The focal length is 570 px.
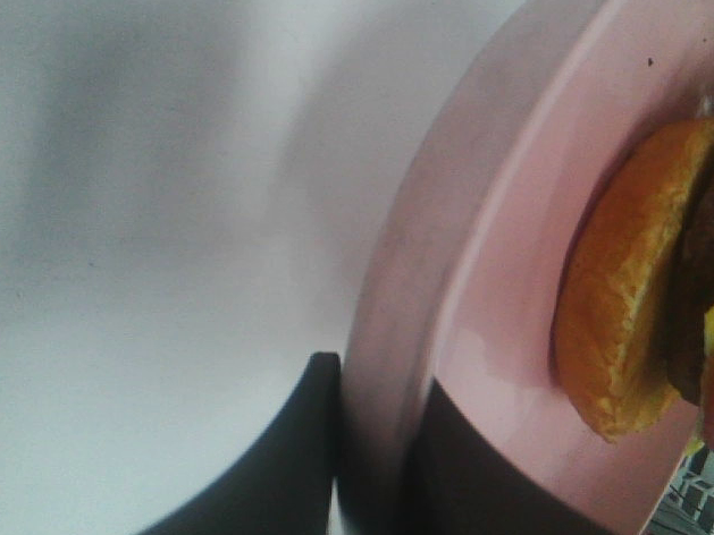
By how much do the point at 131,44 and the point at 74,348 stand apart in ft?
0.260

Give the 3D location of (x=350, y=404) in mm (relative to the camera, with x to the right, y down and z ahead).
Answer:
(-1, 22, 92)

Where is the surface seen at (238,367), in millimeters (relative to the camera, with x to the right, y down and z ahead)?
(-38, 33, 186)

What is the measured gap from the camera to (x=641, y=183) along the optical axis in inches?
5.78

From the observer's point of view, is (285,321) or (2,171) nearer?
(2,171)

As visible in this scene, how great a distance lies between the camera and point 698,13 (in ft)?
0.472

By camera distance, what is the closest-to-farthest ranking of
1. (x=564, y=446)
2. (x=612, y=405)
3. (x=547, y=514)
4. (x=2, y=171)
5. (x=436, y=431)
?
(x=547, y=514) → (x=436, y=431) → (x=2, y=171) → (x=612, y=405) → (x=564, y=446)

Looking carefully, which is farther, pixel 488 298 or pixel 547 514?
pixel 488 298

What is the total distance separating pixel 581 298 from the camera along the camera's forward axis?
15.3cm

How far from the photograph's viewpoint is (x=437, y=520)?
0.209ft

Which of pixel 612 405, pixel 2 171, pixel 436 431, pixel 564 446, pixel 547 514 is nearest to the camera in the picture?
pixel 547 514

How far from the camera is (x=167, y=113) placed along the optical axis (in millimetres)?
149

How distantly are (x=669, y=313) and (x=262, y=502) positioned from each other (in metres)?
0.123

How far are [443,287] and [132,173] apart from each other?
10.2cm

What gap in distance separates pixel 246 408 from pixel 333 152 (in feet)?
0.296

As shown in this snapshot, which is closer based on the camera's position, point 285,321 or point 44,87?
point 44,87

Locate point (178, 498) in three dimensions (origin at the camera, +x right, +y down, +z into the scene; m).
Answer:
(-0.057, 0.074, 0.186)

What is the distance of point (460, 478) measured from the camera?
73 millimetres

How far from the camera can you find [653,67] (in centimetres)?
14.7

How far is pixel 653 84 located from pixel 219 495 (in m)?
0.146

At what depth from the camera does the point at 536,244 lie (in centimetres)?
14.6

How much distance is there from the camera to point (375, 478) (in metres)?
0.086

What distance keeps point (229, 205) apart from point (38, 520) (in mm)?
101
